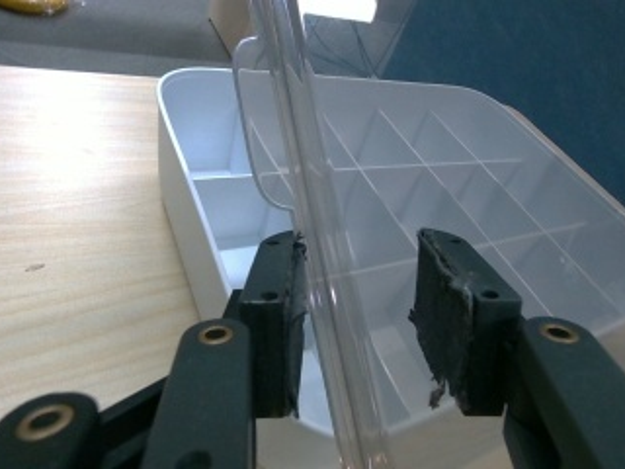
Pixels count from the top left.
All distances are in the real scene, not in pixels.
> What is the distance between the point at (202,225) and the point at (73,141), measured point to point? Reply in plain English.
Straight-line distance, the point at (202,225) to the point at (73,141): 16.7 cm.
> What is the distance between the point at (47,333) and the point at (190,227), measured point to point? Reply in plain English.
Straight-line distance, the point at (47,333) to the point at (190,227): 8.6 cm.
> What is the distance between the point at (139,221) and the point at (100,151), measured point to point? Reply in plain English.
Straight-line distance, the point at (139,221) to the point at (100,151): 7.0 cm.
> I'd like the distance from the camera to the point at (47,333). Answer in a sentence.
The distance from the camera to the point at (47,333) is 21.2 cm.
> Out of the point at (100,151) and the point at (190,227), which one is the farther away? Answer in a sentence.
Between the point at (100,151) and the point at (190,227), the more distant from the lens is the point at (100,151).
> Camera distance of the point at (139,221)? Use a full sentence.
The distance between the camera and the point at (139,221) comes out to 27.3 cm.
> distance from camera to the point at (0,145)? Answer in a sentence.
From where the picture was taken, the point at (0,145) is about 27.7 cm away.
